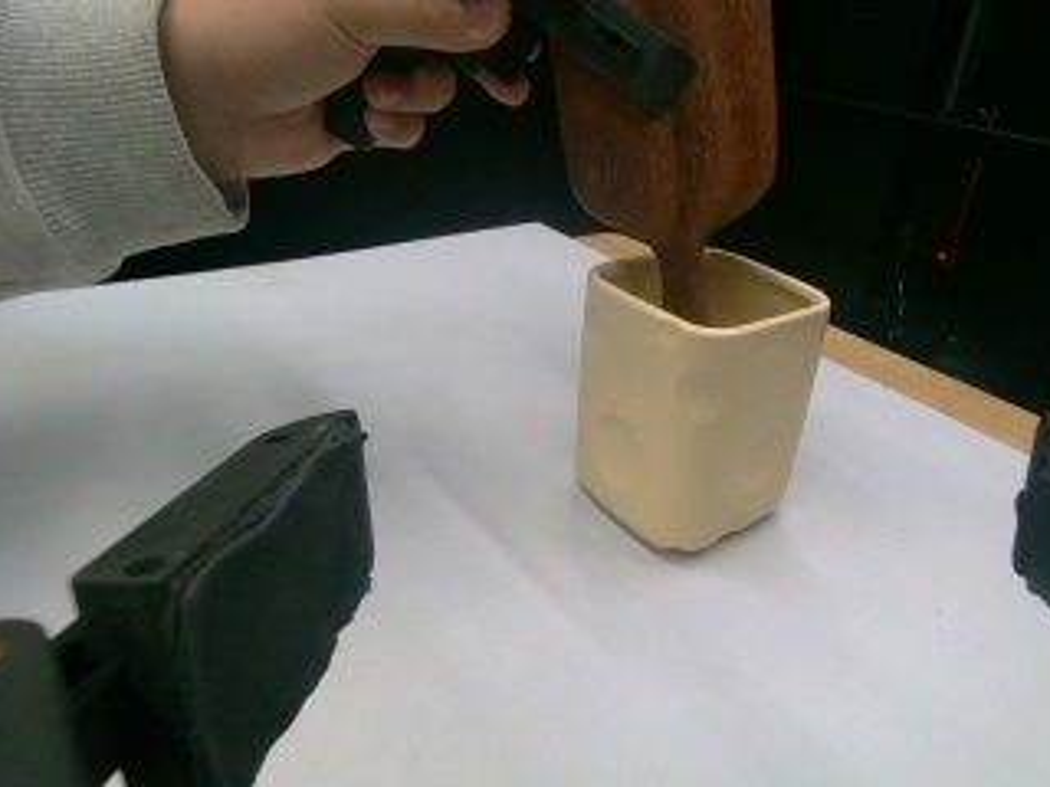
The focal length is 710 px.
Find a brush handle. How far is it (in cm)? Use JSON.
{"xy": [680, 132], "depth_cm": 26.2}
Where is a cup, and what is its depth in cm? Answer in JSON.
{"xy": [693, 398], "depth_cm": 26.6}
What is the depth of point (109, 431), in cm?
35.2
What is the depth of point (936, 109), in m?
1.797
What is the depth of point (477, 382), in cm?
42.9
